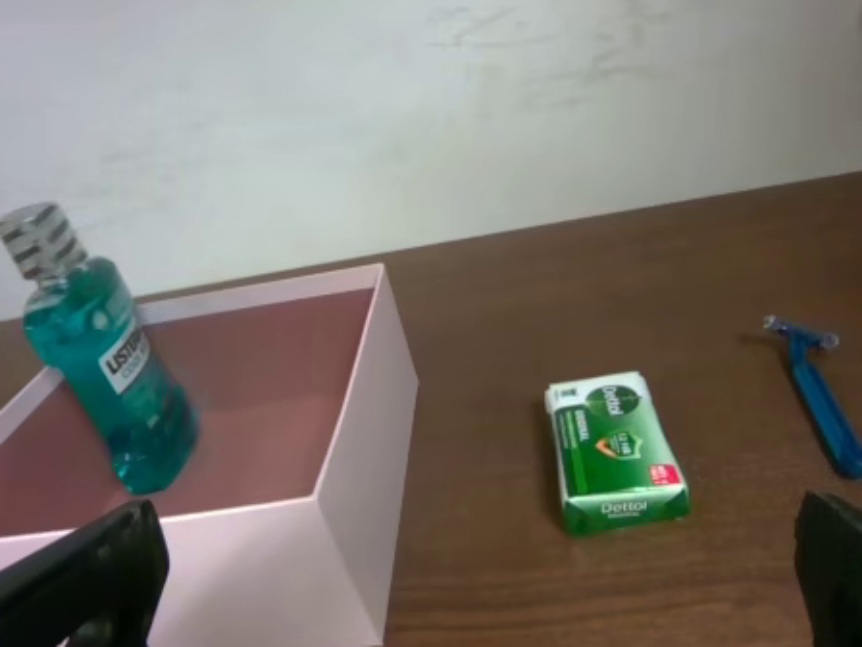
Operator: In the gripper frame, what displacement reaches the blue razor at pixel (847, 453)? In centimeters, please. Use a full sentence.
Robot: Measured from the fingertips in the end effector's frame, the blue razor at pixel (847, 453) lies 18.3 cm to the right, 11.7 cm down and 17.0 cm forward.
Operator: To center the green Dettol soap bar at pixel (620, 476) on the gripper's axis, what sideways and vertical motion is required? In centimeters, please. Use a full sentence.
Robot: In the gripper's own frame, pointing the fingers straight at the green Dettol soap bar at pixel (620, 476) calls for a shift of 7.2 cm to the right and 12.2 cm down.
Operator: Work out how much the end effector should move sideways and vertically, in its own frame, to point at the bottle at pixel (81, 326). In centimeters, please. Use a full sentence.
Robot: Aligning the claw with the bottle at pixel (81, 326) in the gripper frame takes 20.3 cm to the left and 7.6 cm down.
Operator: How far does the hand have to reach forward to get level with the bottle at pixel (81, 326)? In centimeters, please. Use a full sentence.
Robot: Counting only the direction the gripper points, the bottle at pixel (81, 326) is ahead of the jaw tips by 22.0 cm.
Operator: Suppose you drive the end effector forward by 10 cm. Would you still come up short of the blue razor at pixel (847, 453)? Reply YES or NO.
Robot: YES.
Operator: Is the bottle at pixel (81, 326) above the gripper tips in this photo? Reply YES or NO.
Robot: YES.
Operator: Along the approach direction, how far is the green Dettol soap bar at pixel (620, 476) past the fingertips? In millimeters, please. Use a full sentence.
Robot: In the pointing direction, the distance still to close between the jaws and the green Dettol soap bar at pixel (620, 476) is 159 mm.
